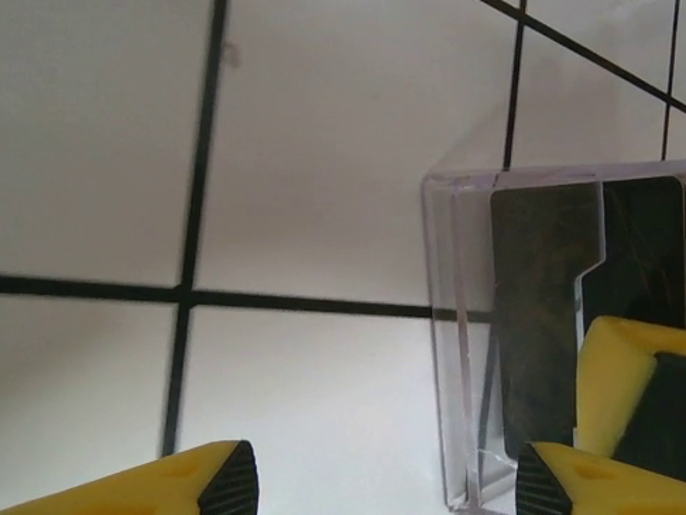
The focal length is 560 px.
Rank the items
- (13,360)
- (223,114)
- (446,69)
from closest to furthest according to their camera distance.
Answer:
(13,360), (223,114), (446,69)

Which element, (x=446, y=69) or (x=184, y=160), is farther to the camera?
(x=446, y=69)

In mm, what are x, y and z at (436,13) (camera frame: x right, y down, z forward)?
(28, -72, 162)

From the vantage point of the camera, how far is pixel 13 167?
10.8 cm

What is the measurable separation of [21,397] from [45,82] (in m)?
0.061

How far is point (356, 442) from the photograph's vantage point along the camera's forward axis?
6.01 inches

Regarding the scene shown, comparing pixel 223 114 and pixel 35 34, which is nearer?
pixel 35 34

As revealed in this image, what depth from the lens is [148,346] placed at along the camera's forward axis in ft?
0.402

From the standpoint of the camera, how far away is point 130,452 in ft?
0.398

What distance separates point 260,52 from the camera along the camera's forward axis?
134mm

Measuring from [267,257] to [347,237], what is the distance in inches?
0.93

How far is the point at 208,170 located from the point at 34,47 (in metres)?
0.039

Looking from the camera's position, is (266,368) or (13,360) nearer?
(13,360)

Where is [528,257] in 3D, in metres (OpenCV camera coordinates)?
(0.061, 0.000, 0.179)

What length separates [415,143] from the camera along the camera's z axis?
0.525 ft

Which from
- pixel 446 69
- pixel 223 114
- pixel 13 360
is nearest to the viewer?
pixel 13 360

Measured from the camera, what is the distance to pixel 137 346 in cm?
12.1

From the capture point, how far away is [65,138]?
11.3 centimetres

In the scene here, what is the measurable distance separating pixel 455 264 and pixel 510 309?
28 millimetres

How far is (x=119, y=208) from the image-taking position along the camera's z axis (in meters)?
0.118

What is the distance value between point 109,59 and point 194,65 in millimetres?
17

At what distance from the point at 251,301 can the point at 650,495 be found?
93 millimetres

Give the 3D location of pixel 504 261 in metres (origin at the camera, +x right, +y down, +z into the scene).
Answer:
(0.053, 0.001, 0.181)
